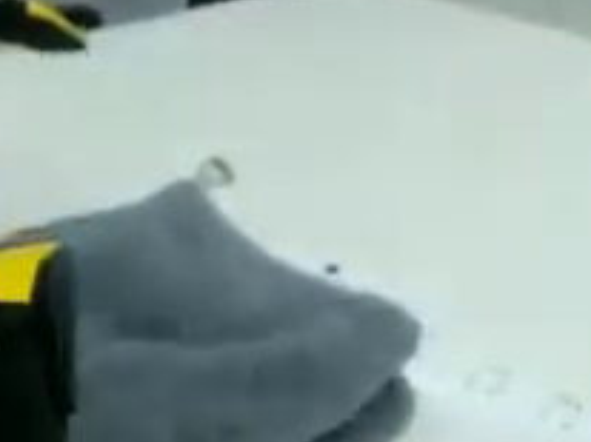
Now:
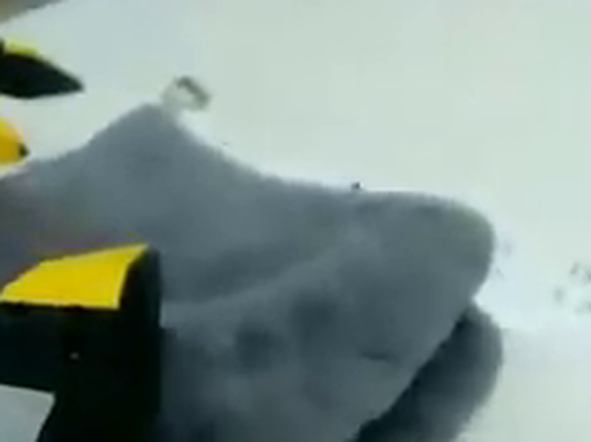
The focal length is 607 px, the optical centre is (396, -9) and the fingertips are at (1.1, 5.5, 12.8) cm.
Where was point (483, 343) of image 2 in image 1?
[400, 423]
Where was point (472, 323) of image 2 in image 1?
[392, 404]
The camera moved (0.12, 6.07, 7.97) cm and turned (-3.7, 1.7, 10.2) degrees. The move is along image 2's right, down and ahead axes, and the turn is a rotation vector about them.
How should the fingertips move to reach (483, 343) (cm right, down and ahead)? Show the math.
In image 1: (400, 423)
Lens distortion: too large to triangulate
Depth by eye ≈ 17.9 cm
Right of the camera ≈ 3.0 cm
Down from the camera ≈ 11.9 cm
From the fingertips = (right, down, depth) - fingertips = (3.0, 11.9, 17.9) - (1.1, 5.5, 12.8) = (1.9, 6.4, 5.1) cm
Would the fingertips close on that exact spot? no
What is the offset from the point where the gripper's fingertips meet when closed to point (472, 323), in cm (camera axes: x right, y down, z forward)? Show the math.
In image 1: (392, 404)
Lens distortion: too large to triangulate
Depth by eye ≈ 18.8 cm
Right of the camera ≈ 2.7 cm
Down from the camera ≈ 11.6 cm
From the fingertips = (right, down, depth) - fingertips = (2.7, 11.6, 18.8) - (1.1, 5.5, 12.8) = (1.6, 6.1, 6.0) cm
Would the fingertips close on that exact spot? no
